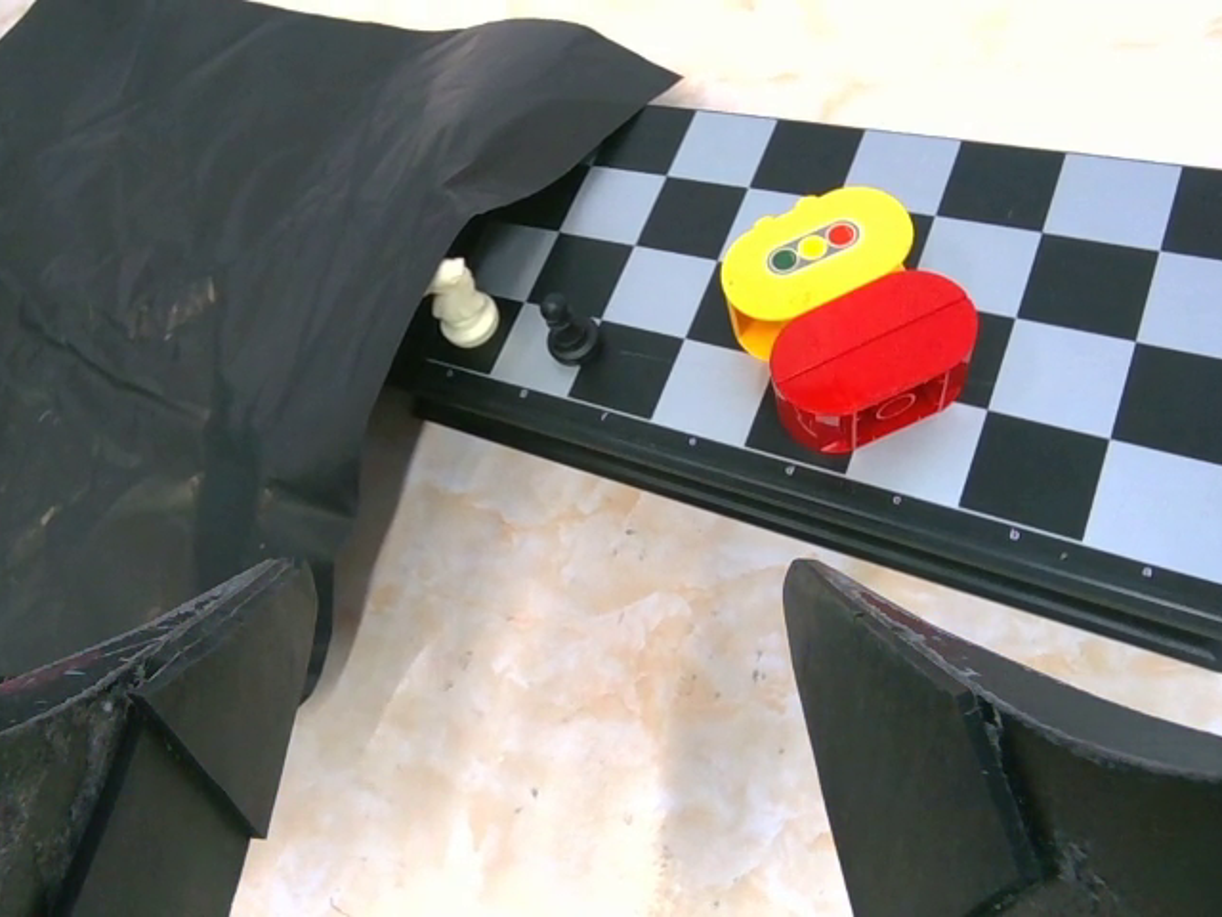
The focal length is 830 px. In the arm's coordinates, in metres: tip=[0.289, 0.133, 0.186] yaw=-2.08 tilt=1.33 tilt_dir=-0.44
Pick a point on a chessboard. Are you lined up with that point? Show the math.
Chessboard: pixel (1095, 497)
Spot straight below the gripper: (696, 722)
Error right in the image ≈ 0.134 m
Error up in the image ≈ 0.054 m
Image right, in the arm's axes = (cos(yaw), sin(yaw)) = (cos(-2.08), sin(-2.08)) = (-0.487, -0.873)
Image up, in the arm's axes = (-sin(yaw), cos(yaw)) = (0.873, -0.487)
Move = error right × image right + error up × image up = 0.134 × (-0.487, -0.873) + 0.054 × (0.873, -0.487) = (-0.018, -0.143) m
Target = tip + move = (0.289, 0.133) + (-0.018, -0.143) = (0.271, -0.010) m
Length of the move = √((-0.018)² + (-0.143)²) = 0.144 m
Lined up (within 0.02 m)? 0.144 ≥ 0.02, so no
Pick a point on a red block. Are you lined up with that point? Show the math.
Red block: pixel (869, 354)
Spot straight below the gripper: (696, 722)
Error right in the image ≈ 0.074 m
Error up in the image ≈ 0.096 m
Image right, in the arm's axes = (cos(yaw), sin(yaw)) = (cos(-2.08), sin(-2.08)) = (-0.487, -0.873)
Image up, in the arm's axes = (-sin(yaw), cos(yaw)) = (0.873, -0.487)
Move = error right × image right + error up × image up = 0.074 × (-0.487, -0.873) + 0.096 × (0.873, -0.487) = (0.048, -0.111) m
Target = tip + move = (0.289, 0.133) + (0.048, -0.111) = (0.337, 0.022) m
Length of the move = √(0.048² + (-0.111)²) = 0.121 m
Lined up (within 0.02 m)? 0.121 ≥ 0.02, so no
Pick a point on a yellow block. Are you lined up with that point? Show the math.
Yellow block: pixel (818, 249)
Spot straight below the gripper: (696, 722)
Error right in the image ≈ 0.063 m
Error up in the image ≈ 0.137 m
Image right, in the arm's axes = (cos(yaw), sin(yaw)) = (cos(-2.08), sin(-2.08)) = (-0.487, -0.873)
Image up, in the arm's axes = (-sin(yaw), cos(yaw)) = (0.873, -0.487)
Move = error right × image right + error up × image up = 0.063 × (-0.487, -0.873) + 0.137 × (0.873, -0.487) = (0.089, -0.122) m
Target = tip + move = (0.289, 0.133) + (0.089, -0.122) = (0.378, 0.011) m
Length of the move = √(0.089² + (-0.122)²) = 0.151 m
Lined up (within 0.02 m)? 0.151 ≥ 0.02, so no
